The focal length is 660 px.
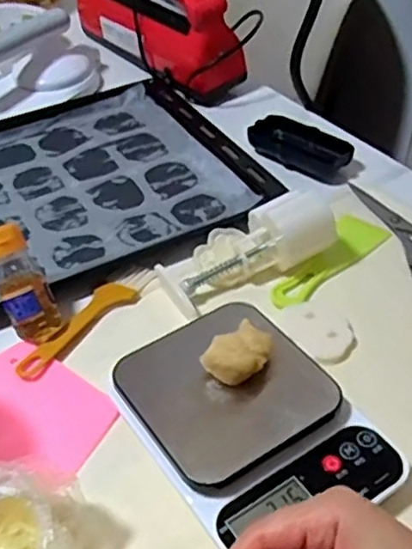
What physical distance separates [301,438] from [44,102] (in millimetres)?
536

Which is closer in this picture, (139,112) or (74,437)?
(74,437)

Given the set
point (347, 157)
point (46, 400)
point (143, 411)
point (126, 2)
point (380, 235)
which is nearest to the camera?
point (143, 411)

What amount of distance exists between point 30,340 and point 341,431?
0.247 meters

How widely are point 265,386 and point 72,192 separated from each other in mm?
331

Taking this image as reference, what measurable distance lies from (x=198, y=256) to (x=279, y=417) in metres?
0.189

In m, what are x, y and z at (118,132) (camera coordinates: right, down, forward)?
(-0.100, -0.162, 0.757)

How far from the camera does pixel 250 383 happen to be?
1.458 feet

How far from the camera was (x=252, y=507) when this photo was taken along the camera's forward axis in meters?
0.396

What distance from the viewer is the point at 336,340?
0.505 m

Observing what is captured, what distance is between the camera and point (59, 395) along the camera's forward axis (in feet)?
1.583

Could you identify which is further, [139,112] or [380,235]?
[139,112]

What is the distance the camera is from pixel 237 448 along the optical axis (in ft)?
1.341

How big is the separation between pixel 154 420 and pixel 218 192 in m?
0.295

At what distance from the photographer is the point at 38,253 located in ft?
1.992

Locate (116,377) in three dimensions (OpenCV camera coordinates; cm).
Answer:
(-6.2, 7.1, 45.2)

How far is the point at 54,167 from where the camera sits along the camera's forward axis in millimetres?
713

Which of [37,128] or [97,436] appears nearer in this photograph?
[97,436]

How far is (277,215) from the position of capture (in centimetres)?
54.3

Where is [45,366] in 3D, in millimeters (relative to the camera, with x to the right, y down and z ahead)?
(-123, 70, 501)

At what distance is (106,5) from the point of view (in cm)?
87.5

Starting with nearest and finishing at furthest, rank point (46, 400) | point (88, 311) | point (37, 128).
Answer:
point (46, 400)
point (88, 311)
point (37, 128)

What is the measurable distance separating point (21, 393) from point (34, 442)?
0.148 feet
